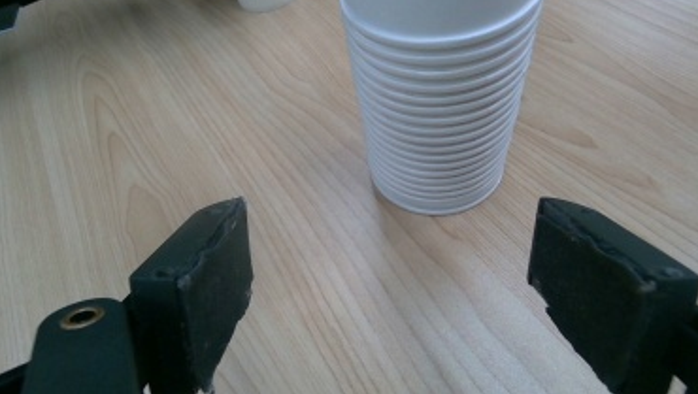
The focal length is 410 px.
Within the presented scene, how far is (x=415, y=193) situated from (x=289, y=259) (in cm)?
7.1

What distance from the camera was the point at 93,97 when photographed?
1.030ft

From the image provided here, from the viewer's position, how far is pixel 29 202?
0.259 meters

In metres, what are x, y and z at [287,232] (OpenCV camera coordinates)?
(-0.032, 0.019, 0.216)

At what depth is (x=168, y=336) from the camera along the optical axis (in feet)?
0.220

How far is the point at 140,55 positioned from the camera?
337 millimetres

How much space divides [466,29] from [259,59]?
0.706ft

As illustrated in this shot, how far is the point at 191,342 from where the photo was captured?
68 millimetres

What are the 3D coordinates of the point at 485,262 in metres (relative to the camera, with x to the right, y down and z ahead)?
(0.064, 0.031, 0.189)

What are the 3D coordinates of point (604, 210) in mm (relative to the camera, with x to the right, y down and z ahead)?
(123, 6, 194)

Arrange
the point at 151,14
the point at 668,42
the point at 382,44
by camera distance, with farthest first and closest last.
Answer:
the point at 151,14 → the point at 668,42 → the point at 382,44

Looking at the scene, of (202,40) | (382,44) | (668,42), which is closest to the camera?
(382,44)

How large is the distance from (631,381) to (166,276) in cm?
8.0

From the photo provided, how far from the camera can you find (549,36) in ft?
0.894

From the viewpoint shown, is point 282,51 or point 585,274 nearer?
point 585,274

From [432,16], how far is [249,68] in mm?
208

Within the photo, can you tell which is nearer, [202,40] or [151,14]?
[202,40]

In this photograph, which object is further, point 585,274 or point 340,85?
point 340,85

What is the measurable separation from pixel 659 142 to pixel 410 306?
0.522ft

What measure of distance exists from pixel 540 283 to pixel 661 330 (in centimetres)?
3.0

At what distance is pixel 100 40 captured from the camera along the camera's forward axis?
0.361 metres

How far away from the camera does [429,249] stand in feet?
0.648

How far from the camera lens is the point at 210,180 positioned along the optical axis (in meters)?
0.246
